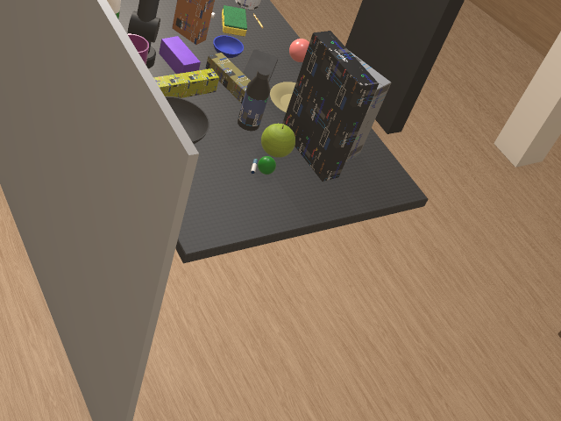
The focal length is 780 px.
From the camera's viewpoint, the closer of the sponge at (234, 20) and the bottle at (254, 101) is the bottle.
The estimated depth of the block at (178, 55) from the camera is 199 cm.
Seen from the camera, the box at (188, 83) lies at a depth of 192 cm.
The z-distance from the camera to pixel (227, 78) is 200 cm.
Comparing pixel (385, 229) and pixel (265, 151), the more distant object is pixel (385, 229).
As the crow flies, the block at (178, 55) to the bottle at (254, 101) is 27 cm.
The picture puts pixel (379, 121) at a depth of 368 cm.
